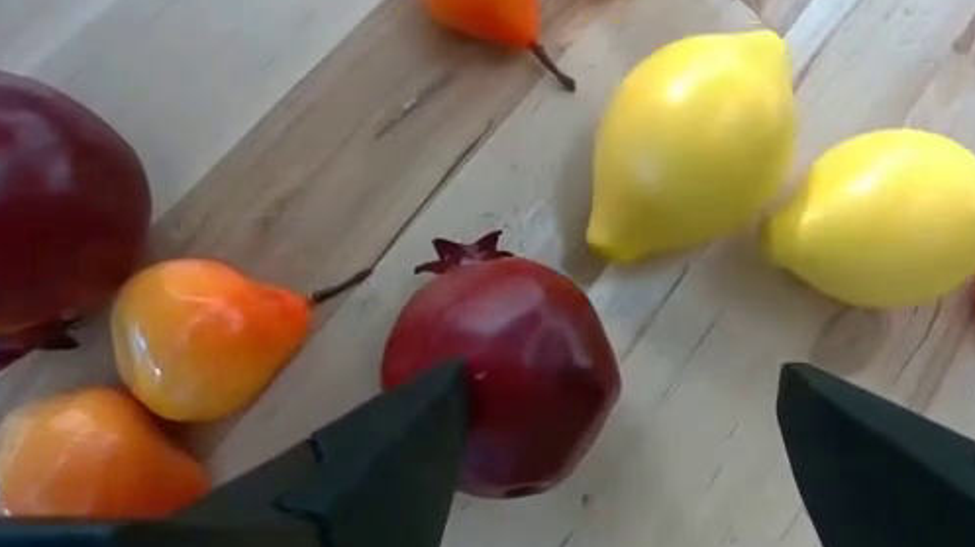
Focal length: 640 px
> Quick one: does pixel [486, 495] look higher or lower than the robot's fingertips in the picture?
In the picture, pixel [486, 495] appears lower than the robot's fingertips.
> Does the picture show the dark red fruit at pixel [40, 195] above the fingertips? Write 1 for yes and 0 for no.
1.
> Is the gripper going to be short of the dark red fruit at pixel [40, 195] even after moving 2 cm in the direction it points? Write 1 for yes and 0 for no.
0
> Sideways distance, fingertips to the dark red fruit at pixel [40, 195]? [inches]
3.9 in to the left to line up with the dark red fruit at pixel [40, 195].
